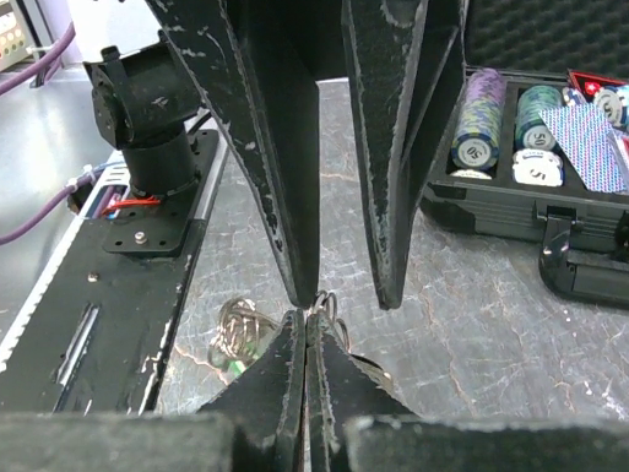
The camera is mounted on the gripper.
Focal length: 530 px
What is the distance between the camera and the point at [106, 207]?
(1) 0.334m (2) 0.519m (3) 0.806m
(2) 0.519m
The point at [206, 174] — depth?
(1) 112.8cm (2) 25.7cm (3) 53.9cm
(3) 53.9cm
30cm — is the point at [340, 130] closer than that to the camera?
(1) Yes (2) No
(2) No
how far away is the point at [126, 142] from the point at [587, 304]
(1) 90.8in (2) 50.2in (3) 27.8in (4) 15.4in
(4) 15.4in
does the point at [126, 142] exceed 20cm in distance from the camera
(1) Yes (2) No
(1) Yes
